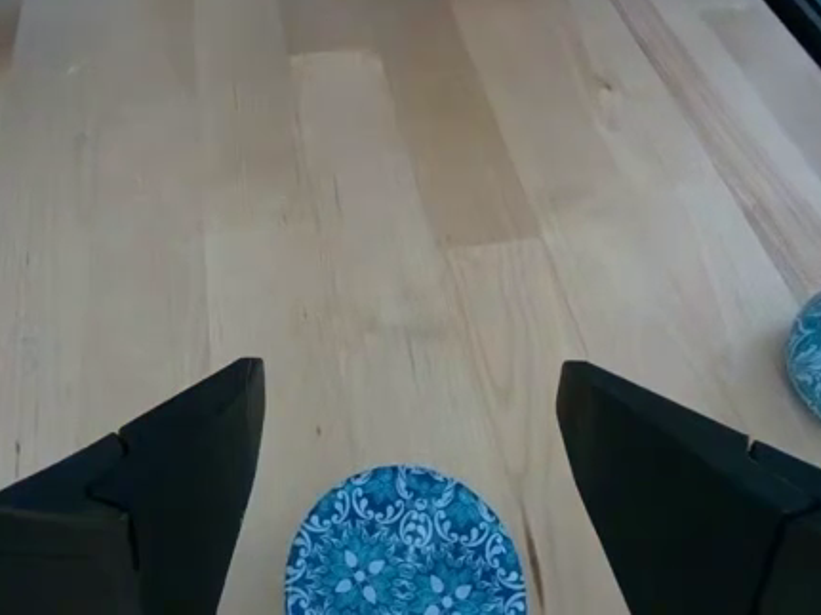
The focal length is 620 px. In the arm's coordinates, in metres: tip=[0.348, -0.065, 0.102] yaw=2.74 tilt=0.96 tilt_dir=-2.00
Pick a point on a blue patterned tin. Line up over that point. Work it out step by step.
Blue patterned tin: pixel (406, 543)
Spot straight below the gripper: (382, 499)
Error right in the picture ≈ 0.006 m
Error up in the picture ≈ -0.012 m
Picture right, in the arm's axes = (cos(yaw), sin(yaw)) = (cos(2.74), sin(2.74)) = (-0.920, 0.391)
Picture up, in the arm's axes = (-sin(yaw), cos(yaw)) = (-0.391, -0.920)
Move = error right · picture right + error up · picture up = 0.006 · (-0.920, 0.391) + (-0.012) · (-0.391, -0.920) = (-0.001, 0.013) m
New position = tip + move = (0.348, -0.065) + (-0.001, 0.013) = (0.347, -0.052) m
Length of the move = √((-0.001)² + 0.013²) = 0.013 m
Already lined up (within 0.02 m)? 0.013 < 0.02, so yes
